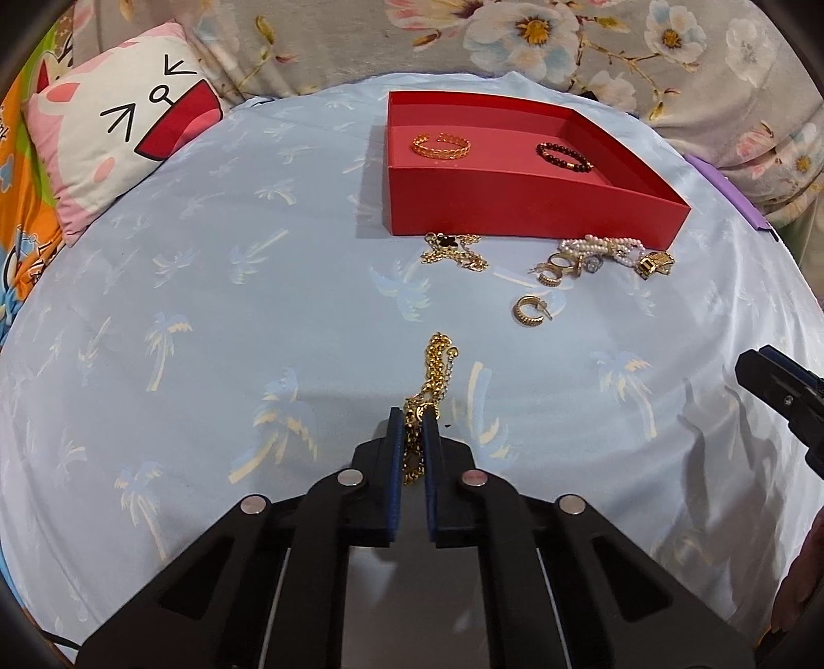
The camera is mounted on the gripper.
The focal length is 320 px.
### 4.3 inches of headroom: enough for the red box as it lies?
Yes

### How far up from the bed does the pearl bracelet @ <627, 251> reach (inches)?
It stands 0.6 inches high.

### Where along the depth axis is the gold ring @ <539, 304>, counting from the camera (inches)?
It's roughly 6.4 inches from the lens.

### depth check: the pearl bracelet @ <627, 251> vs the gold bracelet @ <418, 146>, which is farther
The gold bracelet is the farther one.

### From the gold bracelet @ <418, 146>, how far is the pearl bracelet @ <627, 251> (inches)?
8.3 inches or so.

